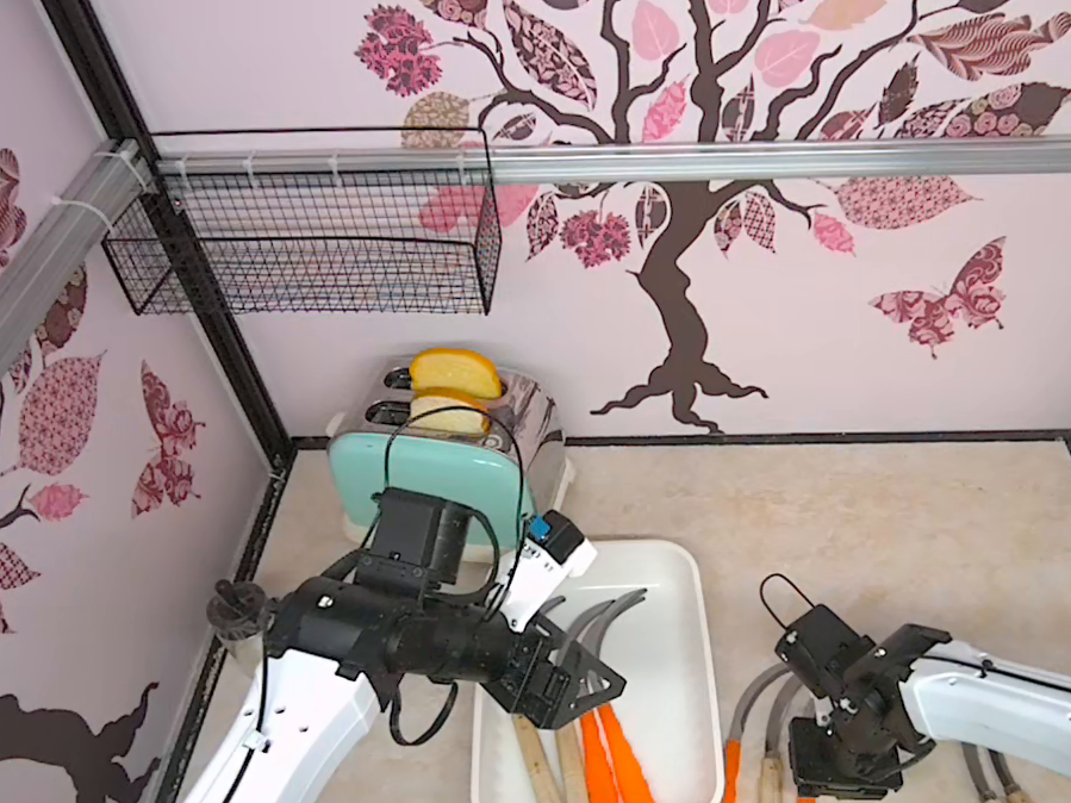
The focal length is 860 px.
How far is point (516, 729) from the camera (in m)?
0.945
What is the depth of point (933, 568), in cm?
112.4
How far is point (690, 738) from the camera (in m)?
0.947
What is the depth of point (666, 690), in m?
0.979
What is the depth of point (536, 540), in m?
0.663
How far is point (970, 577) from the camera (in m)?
1.090
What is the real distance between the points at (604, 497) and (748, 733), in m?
0.389
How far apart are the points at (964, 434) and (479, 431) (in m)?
0.704
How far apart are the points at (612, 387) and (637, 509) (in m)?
0.194
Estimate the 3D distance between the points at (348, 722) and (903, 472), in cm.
90.2
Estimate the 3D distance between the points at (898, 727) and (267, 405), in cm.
95.2
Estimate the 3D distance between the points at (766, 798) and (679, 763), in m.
0.098
